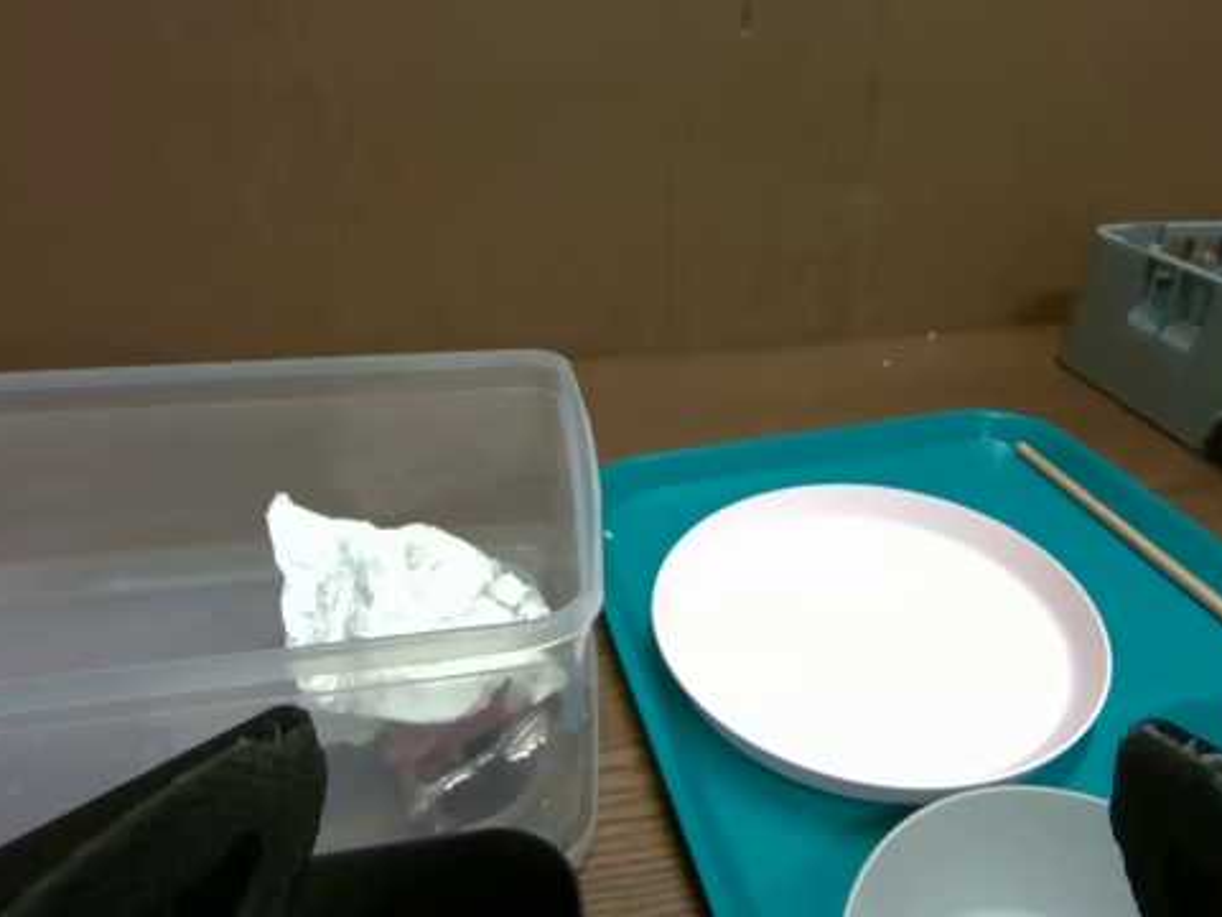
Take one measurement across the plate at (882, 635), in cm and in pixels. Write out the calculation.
Real size ≈ 18.1 cm
Edges: (656, 588), (1103, 699)
Apparent size = √((1103 - 656)² + (699 - 588)²) = 461 px
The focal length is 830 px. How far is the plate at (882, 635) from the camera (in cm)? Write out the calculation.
Distance from the camera = focal length × real size / apparent size = 830 × 18.1 / 461 = 32.6 cm
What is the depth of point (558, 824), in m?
0.260
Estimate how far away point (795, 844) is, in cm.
27.2
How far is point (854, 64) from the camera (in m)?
0.568
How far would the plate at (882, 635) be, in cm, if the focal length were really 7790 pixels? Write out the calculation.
Distance from the camera = focal length × real size / apparent size = 7790 × 18.1 / 461 = 305.9 cm
